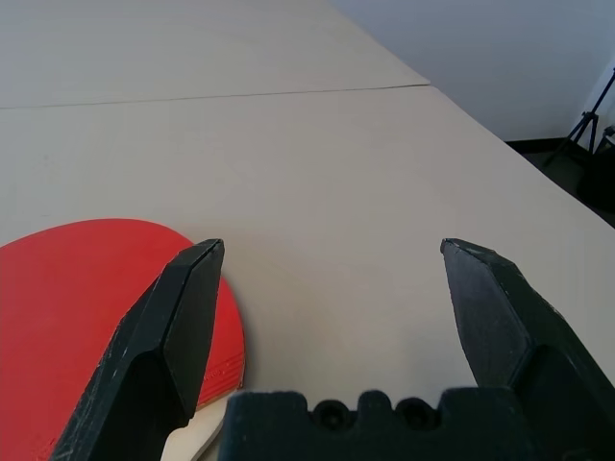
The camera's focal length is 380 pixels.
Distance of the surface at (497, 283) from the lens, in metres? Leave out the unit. 0.092
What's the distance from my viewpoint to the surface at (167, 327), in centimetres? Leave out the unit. 8.0
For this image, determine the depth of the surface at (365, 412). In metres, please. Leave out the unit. 0.061
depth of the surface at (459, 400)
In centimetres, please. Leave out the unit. 6.3
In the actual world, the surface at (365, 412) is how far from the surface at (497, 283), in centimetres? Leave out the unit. 5.1
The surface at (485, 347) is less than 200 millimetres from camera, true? Yes
